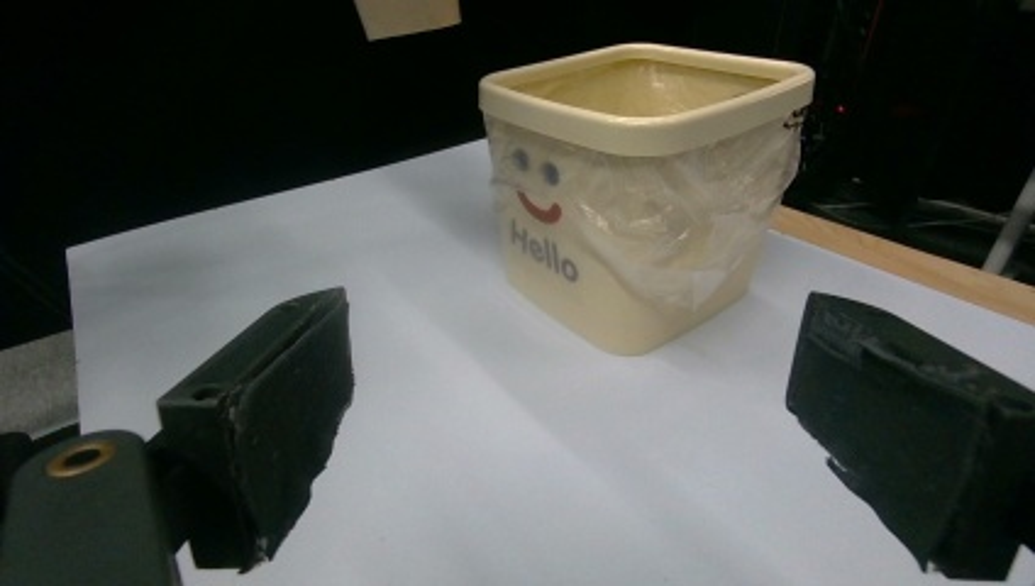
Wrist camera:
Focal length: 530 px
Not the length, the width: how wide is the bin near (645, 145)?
6.8 inches
